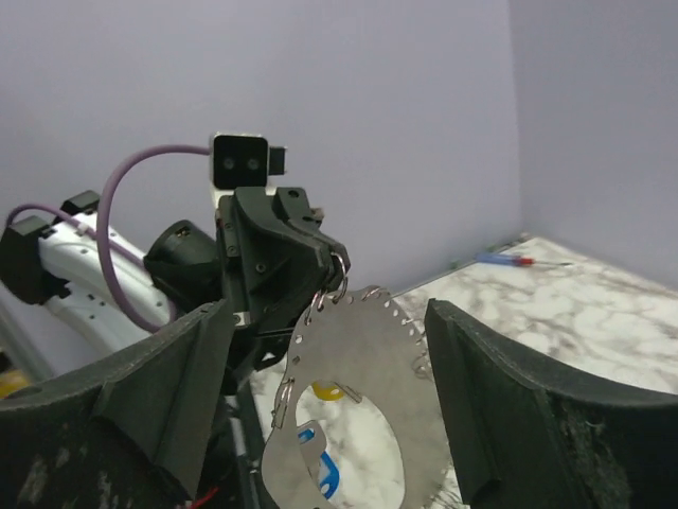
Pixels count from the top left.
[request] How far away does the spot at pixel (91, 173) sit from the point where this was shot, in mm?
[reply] 653 mm.
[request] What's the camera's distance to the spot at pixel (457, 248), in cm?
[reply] 96.5 cm.
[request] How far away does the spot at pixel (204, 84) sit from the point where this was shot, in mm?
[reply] 662 mm.
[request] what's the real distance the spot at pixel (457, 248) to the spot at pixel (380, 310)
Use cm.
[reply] 80.0 cm.
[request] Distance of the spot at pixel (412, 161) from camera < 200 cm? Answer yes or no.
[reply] Yes.
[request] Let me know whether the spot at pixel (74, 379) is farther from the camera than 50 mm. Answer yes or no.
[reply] Yes.
